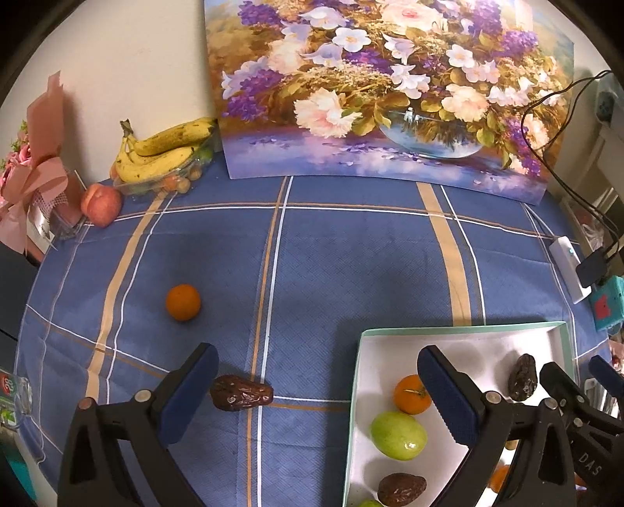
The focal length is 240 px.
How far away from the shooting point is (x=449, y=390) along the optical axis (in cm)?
7.3

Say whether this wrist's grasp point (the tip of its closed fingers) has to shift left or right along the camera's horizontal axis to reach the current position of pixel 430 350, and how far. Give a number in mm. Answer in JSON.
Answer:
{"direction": "right", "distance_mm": 52}

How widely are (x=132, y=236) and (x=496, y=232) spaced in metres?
0.55

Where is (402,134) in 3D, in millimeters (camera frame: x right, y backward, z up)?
(119, -274, 192)

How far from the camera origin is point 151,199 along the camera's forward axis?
33.5 cm

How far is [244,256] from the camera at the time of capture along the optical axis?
0.865 ft

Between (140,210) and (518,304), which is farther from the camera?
(140,210)

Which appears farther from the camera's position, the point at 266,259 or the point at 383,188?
the point at 383,188

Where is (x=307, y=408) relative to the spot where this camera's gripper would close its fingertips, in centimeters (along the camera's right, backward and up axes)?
(-0.7, -5.7, -8.4)

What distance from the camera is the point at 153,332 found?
220mm

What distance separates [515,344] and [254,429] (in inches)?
11.59

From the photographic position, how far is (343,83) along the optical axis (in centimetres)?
22.9

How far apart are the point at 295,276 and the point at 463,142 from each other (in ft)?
1.02

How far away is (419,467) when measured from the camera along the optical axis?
15.0 centimetres

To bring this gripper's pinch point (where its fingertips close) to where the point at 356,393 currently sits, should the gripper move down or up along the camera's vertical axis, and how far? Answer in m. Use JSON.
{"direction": "down", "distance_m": 0.062}

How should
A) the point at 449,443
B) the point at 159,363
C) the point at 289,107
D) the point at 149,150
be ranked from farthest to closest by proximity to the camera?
the point at 149,150 → the point at 289,107 → the point at 159,363 → the point at 449,443

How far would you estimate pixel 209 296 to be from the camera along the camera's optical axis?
0.24m

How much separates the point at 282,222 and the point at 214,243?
89mm

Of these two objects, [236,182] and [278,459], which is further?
[236,182]

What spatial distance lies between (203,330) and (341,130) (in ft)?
0.97

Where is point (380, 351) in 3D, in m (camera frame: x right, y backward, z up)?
(0.060, -0.208, -0.072)

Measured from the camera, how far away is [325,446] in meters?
0.17

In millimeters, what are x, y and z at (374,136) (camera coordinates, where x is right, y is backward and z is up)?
(81, -282, 188)

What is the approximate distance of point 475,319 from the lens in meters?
0.22

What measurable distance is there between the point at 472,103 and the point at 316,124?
0.23 meters

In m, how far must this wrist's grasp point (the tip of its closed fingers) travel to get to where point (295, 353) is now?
0.09

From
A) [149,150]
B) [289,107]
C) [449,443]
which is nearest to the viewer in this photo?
[449,443]
